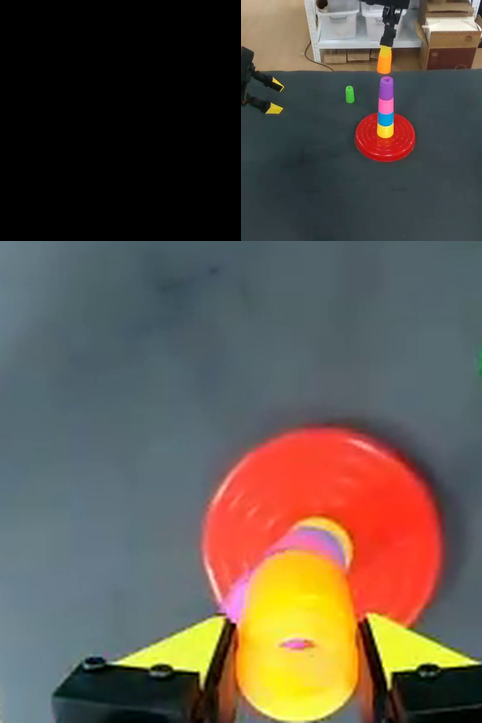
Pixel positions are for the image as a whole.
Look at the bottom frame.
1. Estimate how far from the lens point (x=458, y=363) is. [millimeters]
345
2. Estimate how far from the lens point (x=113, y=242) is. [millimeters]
426
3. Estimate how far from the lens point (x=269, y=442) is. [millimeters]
385
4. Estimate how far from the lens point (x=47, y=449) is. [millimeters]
445
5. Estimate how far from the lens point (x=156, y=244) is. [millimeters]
414
